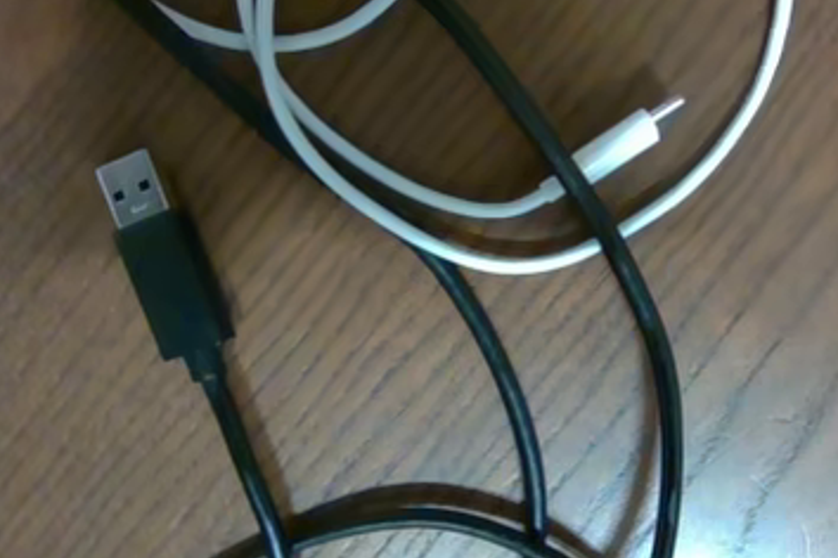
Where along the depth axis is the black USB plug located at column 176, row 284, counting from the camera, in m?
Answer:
0.149 m
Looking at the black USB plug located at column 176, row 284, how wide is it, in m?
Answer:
0.015 m
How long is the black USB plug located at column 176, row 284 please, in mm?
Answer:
45 mm
